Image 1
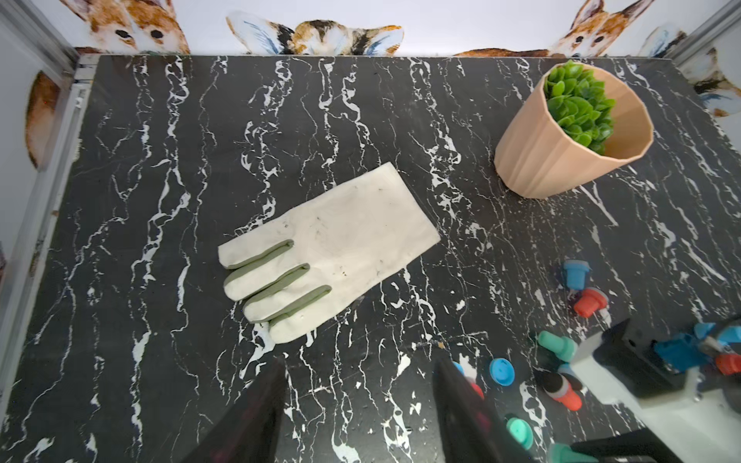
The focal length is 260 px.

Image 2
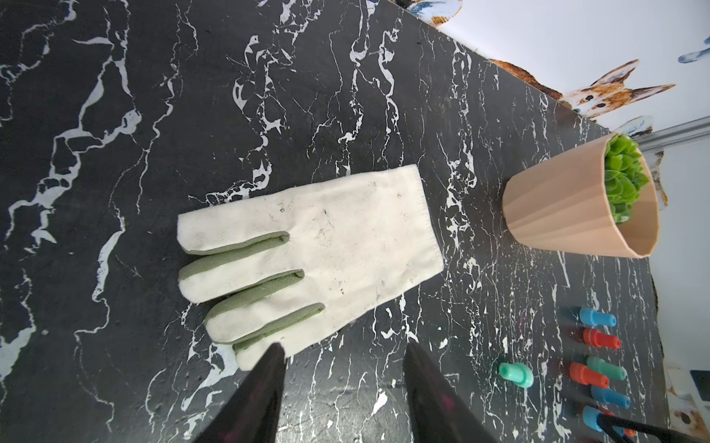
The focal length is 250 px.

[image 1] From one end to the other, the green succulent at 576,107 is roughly 9.9 centimetres.
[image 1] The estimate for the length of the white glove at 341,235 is 24.8 centimetres.
